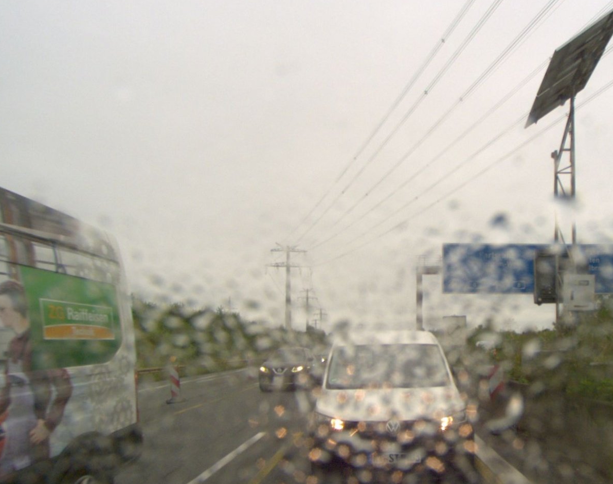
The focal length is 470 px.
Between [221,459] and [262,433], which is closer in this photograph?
[221,459]

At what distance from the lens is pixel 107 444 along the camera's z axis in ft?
13.7

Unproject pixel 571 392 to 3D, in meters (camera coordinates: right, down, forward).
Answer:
(3.94, 2.15, 6.15)

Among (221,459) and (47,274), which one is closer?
(47,274)

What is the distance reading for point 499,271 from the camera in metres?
38.2

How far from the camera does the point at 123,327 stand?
4.79 metres

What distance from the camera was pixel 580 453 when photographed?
16.7 feet

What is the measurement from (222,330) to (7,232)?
6702cm

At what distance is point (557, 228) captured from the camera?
897 centimetres

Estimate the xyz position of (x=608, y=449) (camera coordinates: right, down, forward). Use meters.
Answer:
(3.44, 2.29, 4.52)

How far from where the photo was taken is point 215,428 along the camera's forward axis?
9.97 m

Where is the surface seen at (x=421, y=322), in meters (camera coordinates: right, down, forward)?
(10.00, 6.69, 38.46)

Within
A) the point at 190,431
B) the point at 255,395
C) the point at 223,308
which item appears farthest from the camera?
the point at 223,308

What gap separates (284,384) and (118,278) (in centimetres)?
1314

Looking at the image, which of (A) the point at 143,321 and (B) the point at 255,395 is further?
(A) the point at 143,321

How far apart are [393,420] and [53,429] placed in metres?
2.88

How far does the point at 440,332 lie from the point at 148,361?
2050 cm

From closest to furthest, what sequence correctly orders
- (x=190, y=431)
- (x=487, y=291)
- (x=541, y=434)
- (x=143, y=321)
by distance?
(x=541, y=434) < (x=190, y=431) < (x=487, y=291) < (x=143, y=321)

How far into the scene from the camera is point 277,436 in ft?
28.4

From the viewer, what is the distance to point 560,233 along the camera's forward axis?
9.07 metres

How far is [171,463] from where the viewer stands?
6.97m

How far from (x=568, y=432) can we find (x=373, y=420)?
3.24m

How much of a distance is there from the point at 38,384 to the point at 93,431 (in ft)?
2.62
